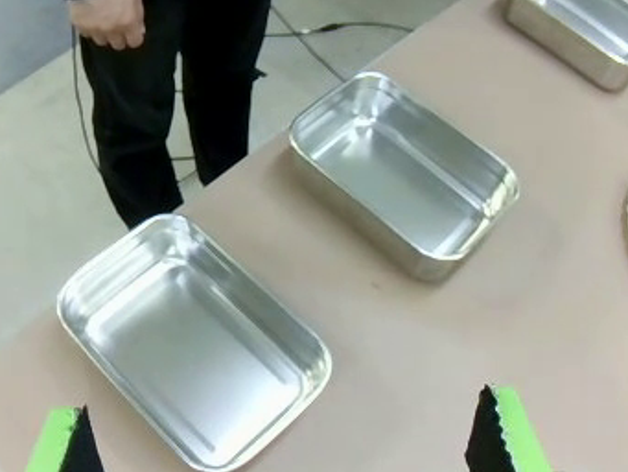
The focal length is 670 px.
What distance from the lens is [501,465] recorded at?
0.117 m

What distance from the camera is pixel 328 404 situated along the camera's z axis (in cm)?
49.9

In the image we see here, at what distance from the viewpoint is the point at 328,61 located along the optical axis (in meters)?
1.922

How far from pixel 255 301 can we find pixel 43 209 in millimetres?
1257

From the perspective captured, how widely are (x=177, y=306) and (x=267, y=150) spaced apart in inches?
6.96

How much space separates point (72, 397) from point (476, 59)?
54.1cm

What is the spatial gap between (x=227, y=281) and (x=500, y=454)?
40.3 centimetres

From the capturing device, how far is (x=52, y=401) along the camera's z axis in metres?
0.471

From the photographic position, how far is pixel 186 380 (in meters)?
0.494

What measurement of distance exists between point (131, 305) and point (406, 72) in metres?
0.376

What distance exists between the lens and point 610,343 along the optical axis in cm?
55.2

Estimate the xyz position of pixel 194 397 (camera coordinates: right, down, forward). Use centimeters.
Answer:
(-8.9, 12.2, 48.8)

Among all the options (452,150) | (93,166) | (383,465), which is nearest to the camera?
(383,465)

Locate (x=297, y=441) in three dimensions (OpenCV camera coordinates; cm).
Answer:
(-1.0, 15.2, 48.1)

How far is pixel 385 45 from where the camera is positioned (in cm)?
198.3

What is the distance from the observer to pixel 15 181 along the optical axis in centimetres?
161.1

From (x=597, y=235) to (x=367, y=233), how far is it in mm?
235

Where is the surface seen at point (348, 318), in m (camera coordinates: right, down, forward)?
(0.029, 0.066, 0.538)

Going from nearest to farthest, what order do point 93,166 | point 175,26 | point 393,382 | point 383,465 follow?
point 383,465, point 393,382, point 175,26, point 93,166

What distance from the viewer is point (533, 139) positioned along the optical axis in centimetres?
66.4

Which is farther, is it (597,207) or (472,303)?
(597,207)

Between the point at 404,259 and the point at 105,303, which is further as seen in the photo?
the point at 404,259

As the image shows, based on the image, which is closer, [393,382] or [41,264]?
[393,382]
